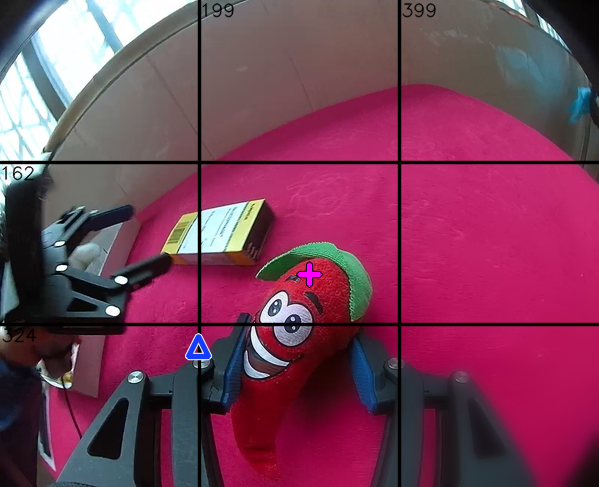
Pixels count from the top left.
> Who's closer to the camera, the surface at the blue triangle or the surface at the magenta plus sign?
surface at the magenta plus sign
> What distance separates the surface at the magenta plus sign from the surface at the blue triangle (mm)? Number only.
124
